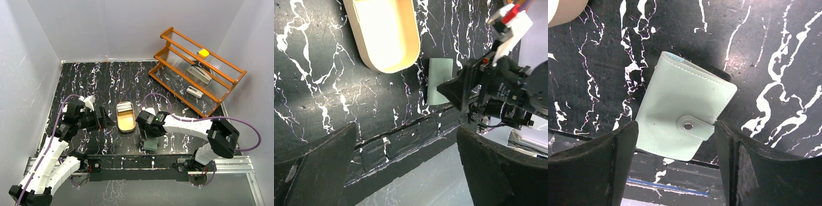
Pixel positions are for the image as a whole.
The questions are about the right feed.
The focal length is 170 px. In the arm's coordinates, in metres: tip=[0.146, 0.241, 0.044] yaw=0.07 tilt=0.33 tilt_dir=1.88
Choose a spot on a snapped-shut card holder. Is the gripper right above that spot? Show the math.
Snapped-shut card holder: pixel (685, 111)
Going straight down, the gripper lands at: (677, 114)
Offset right in the image: about 0.007 m
Offset up in the image: about 0.003 m
Image right, in the arm's axes = (cos(yaw), sin(yaw)) = (cos(0.07), sin(0.07)) = (0.998, 0.070)
Image up, in the arm's axes = (-sin(yaw), cos(yaw)) = (-0.070, 0.998)
Move = offset right * image right + offset up * image up = 0.007 * (0.998, 0.070) + 0.003 * (-0.070, 0.998) = (0.007, 0.003) m
Target = tip + move = (0.146, 0.241) + (0.007, 0.003) = (0.153, 0.244) m
Length of the move = sqrt(0.007^2 + 0.003^2) = 0.008 m
Lined up (within 0.02 m)? 0.008 < 0.02, so yes
